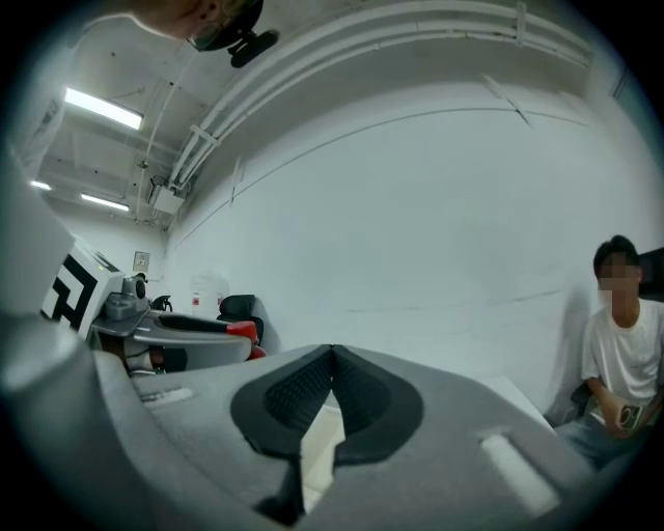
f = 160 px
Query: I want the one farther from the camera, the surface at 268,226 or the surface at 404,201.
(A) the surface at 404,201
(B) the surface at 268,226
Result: B
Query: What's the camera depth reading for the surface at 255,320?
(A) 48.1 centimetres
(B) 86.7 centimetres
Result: B
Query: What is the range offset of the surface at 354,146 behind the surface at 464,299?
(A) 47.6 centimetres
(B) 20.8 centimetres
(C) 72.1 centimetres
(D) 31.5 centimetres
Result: D
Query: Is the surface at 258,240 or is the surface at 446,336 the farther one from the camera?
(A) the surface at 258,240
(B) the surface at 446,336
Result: A
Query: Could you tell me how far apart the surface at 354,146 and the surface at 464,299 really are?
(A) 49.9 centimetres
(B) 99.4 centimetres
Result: B
